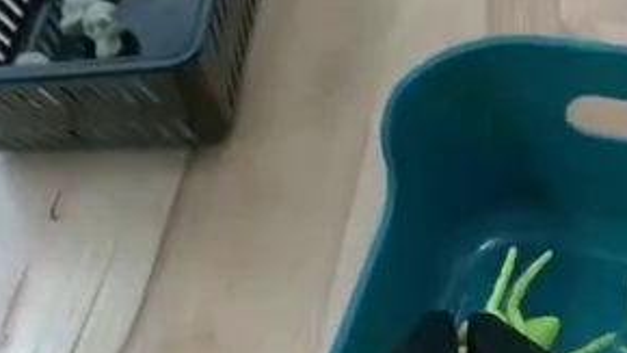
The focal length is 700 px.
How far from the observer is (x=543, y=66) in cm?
14.0

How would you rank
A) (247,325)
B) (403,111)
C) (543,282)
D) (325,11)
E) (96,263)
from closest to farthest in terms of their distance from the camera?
(403,111) < (543,282) < (247,325) < (96,263) < (325,11)

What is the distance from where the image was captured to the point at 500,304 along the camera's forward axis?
6.53 inches

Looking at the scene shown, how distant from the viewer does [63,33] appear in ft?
0.849

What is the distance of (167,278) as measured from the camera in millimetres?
202

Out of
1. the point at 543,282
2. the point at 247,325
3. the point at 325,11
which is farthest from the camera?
the point at 325,11

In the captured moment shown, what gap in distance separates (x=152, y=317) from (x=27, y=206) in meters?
0.062

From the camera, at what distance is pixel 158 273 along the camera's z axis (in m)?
0.203

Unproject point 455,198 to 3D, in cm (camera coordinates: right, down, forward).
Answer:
(3.4, 0.5, 16.4)

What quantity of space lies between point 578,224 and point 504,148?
0.030m

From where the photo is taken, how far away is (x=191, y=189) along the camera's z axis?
0.216 metres

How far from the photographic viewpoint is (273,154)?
0.216 metres

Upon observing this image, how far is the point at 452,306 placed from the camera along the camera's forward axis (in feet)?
0.553

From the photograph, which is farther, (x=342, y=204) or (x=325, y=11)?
(x=325, y=11)

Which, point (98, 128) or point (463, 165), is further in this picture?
point (98, 128)

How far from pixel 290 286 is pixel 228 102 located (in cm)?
5.9

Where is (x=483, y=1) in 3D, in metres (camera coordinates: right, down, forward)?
(0.056, -0.057, 0.229)

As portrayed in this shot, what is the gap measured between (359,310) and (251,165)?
8.3cm

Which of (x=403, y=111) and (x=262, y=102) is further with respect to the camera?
(x=262, y=102)

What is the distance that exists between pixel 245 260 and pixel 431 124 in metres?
0.075

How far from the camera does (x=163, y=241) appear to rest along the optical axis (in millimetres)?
208

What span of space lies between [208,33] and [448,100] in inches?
2.64

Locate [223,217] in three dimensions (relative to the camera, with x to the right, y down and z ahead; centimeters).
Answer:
(-2.5, 1.2, 20.8)
